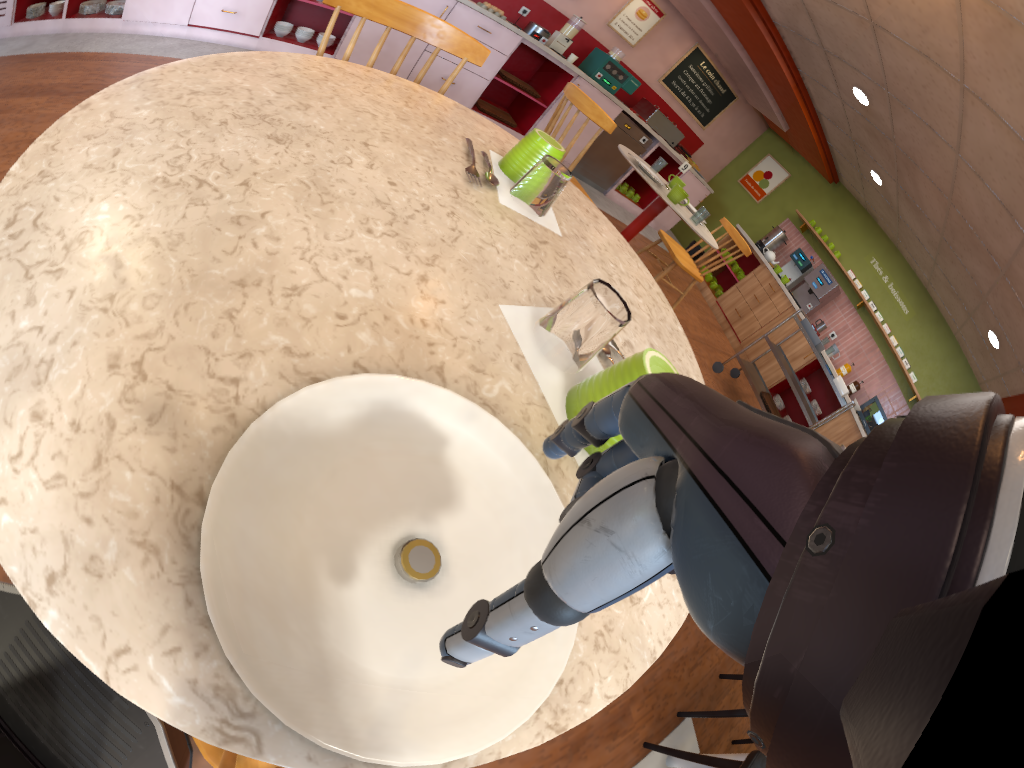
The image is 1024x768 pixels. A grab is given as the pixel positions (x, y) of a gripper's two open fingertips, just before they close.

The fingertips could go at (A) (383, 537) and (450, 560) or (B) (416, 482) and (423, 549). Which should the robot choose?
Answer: A

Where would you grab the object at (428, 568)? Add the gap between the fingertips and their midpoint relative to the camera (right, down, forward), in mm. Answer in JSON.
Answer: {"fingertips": [[399, 523], [430, 600]], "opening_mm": 48, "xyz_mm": [-55, 100, 205]}

